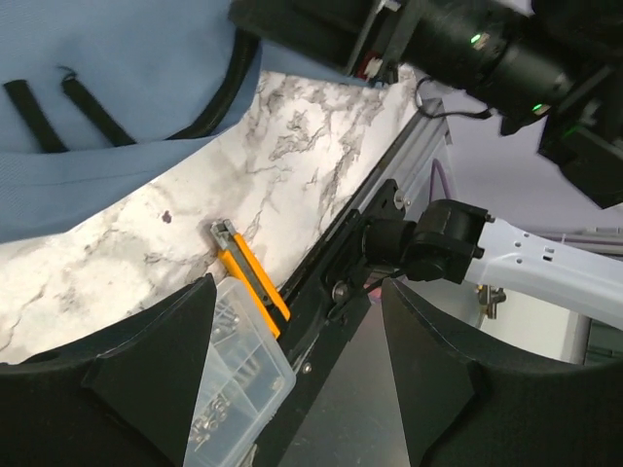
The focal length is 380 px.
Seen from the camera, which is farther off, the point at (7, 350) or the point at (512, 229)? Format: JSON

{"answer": "point at (512, 229)"}

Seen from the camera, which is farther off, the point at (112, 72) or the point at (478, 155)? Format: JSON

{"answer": "point at (478, 155)"}

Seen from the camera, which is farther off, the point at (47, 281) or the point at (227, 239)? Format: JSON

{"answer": "point at (227, 239)"}

